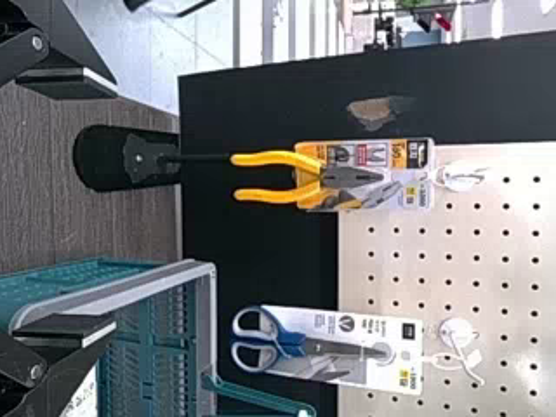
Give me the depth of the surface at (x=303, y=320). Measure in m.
0.411m

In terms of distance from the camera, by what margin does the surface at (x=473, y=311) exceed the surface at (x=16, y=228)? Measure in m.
0.061m

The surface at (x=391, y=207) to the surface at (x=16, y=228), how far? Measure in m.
0.360m

